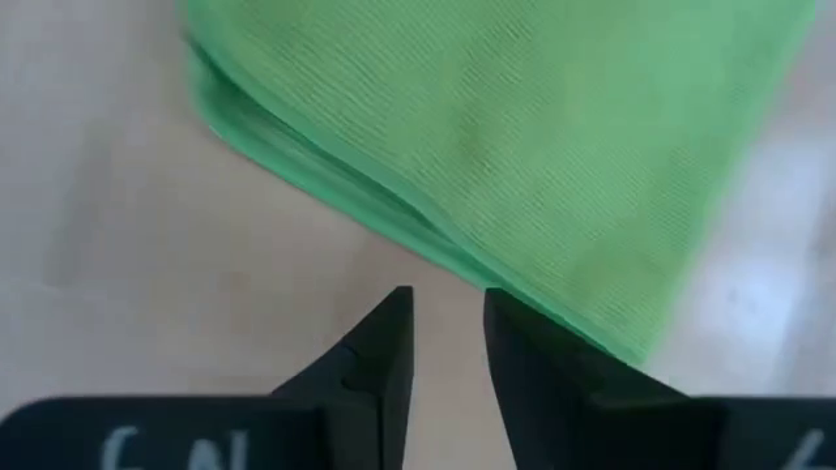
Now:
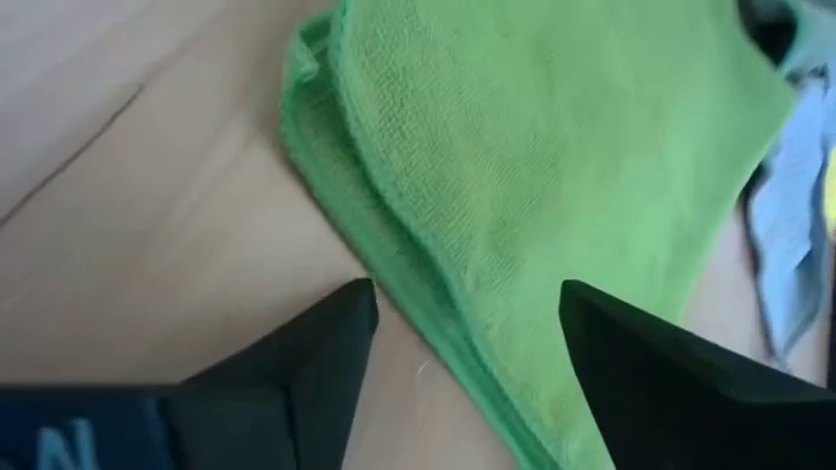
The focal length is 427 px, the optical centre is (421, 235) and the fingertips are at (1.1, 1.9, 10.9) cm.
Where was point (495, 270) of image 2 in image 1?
[469, 171]
